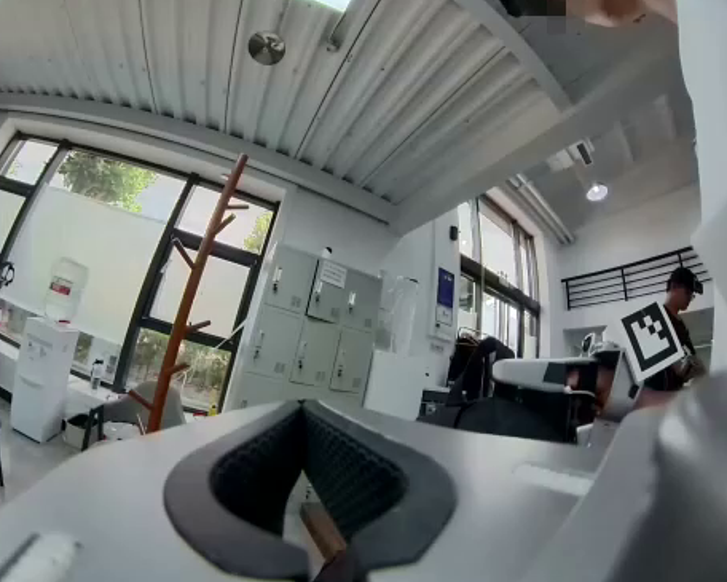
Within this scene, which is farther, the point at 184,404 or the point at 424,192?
the point at 424,192

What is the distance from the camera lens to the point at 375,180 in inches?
96.14

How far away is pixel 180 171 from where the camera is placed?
1844mm

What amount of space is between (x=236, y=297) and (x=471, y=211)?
14.407 feet

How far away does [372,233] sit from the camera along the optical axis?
8.731 ft

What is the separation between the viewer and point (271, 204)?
7.754ft

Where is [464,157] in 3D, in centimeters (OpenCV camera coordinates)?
(93.2, -115.3, 196.8)

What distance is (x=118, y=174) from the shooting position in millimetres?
1495

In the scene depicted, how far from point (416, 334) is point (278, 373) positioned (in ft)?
5.816

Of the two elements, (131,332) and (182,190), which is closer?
(131,332)

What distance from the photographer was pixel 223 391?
187.4cm

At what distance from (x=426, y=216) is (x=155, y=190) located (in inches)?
110.72

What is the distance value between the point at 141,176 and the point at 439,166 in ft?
9.800

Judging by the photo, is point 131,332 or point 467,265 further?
point 467,265

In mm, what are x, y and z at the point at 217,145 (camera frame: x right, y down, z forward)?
(-1280, -1368, 1736)

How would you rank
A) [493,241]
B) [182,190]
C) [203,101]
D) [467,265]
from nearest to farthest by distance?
[203,101] → [182,190] → [467,265] → [493,241]

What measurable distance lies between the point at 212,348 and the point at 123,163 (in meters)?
2.202

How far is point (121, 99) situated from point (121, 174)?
77.6 cm

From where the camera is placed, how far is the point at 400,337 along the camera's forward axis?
2.137 meters

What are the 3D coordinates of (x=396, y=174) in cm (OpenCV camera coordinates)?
(36.1, -116.0, 232.5)

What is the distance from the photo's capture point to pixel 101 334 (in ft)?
4.285

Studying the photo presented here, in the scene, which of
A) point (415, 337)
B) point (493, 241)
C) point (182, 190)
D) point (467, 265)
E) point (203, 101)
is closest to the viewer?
point (203, 101)

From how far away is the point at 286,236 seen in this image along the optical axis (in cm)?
212.8
